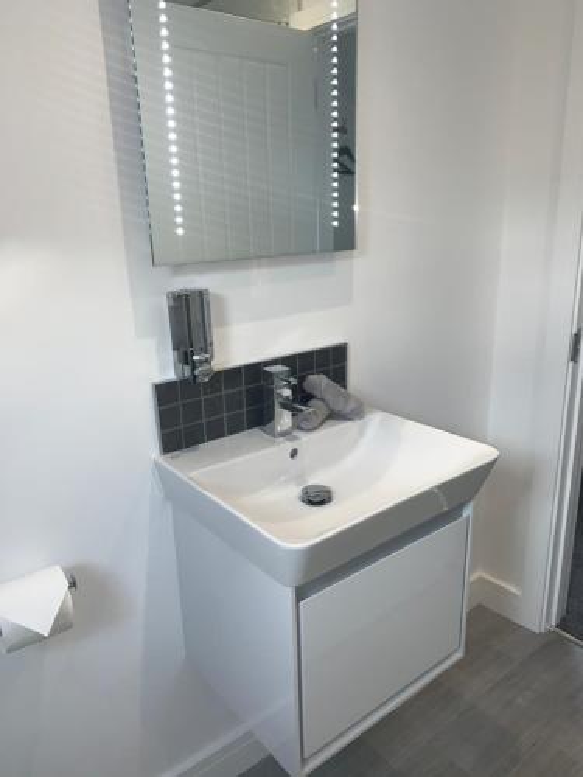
The physical width of the wall-mounted soap dispenser @ (192, 333) comes out to 8 cm.
Comparing the wall-mounted soap dispenser @ (192, 333) and the chrome faucet @ (280, 401), the one that measures more along its longest axis is the wall-mounted soap dispenser.
Measured in 3D, the distance from the chrome faucet @ (280, 401) to the drawer front @ (378, 633) is 50 cm.
The true length of the drawer front @ (378, 633), not its pixel size, is 55 cm.
